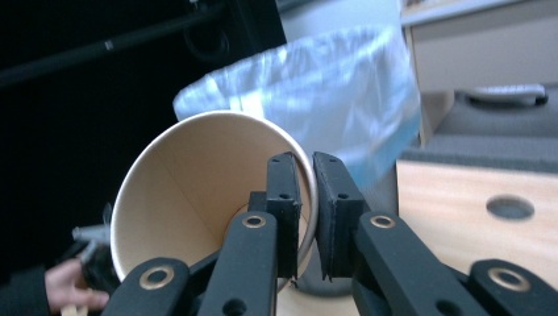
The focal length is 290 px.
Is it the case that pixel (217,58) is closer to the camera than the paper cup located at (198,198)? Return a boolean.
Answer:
false
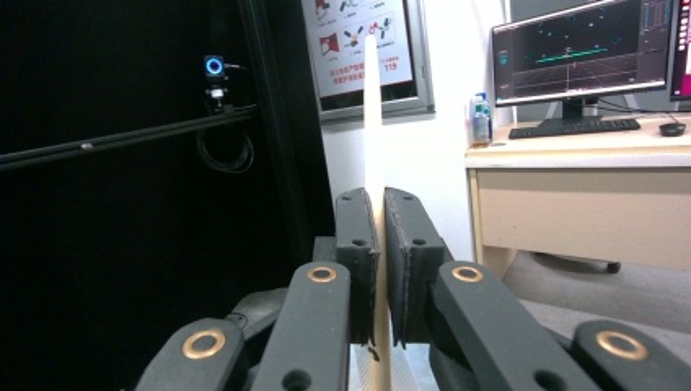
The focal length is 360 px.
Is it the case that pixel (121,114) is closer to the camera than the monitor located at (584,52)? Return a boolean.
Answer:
true
